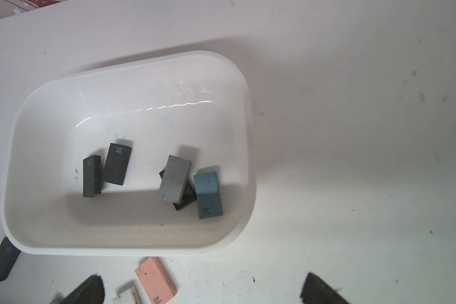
[request] Measured side to side, is the black eraser at (118,154) larger than 1.5 cm? Return JSON.
[reply] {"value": true}
[request] distance the grey eraser at (177,169) and the black eraser at (118,154)
Use cm. Return JSON.
[reply] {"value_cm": 8.1}
[request] Compute the depth of the black eraser at (118,154) in camera coordinates. Use cm. Return JSON.
[reply] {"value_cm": 24.5}
[request] how wide would u say the grey eraser at (177,169) is
Use cm. Return JSON.
[reply] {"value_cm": 2.6}
[request] What's the depth of the grey eraser at (177,169) in this frame in cm? Return JSON.
[reply] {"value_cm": 21.6}
